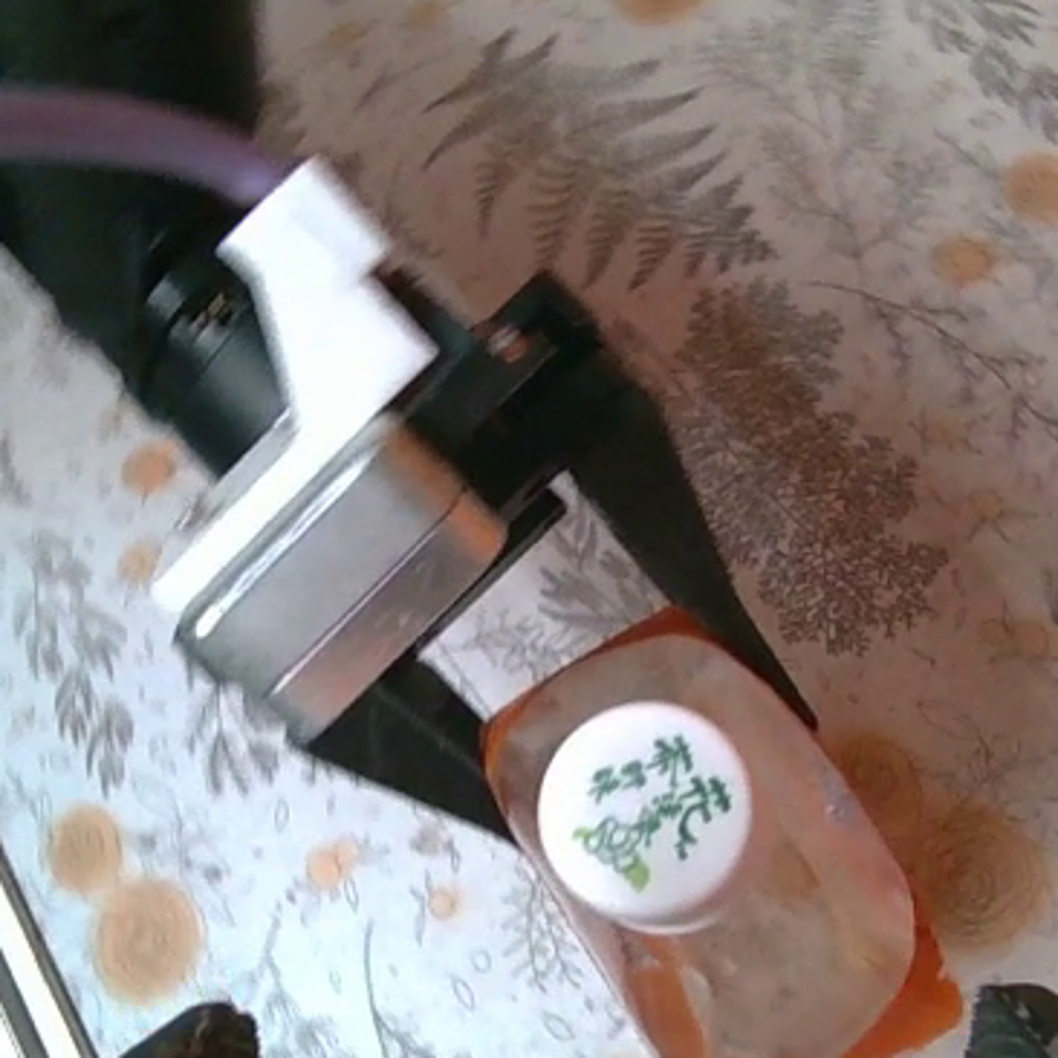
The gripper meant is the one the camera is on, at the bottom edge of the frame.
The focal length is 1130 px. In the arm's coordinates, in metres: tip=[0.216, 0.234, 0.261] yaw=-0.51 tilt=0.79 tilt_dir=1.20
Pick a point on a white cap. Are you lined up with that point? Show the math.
White cap: pixel (646, 805)
Where the gripper would land if lowered straight down: (737, 1036)
Gap right in the image: about -0.001 m
Gap up in the image: about 0.029 m
Image right, in the arm's axes = (cos(yaw), sin(yaw)) = (cos(-0.51), sin(-0.51)) = (0.873, -0.488)
Image up, in the arm's axes = (-sin(yaw), cos(yaw)) = (0.488, 0.873)
Move = gap right * image right + gap up * image up = -0.001 * (0.873, -0.488) + 0.029 * (0.488, 0.873) = (0.013, 0.026) m
New position = tip + move = (0.216, 0.234) + (0.013, 0.026) = (0.229, 0.260) m
Distance to move = sqrt(0.013^2 + 0.026^2) = 0.029 m
Lined up (within 0.02 m)? 0.029 >= 0.02, so no
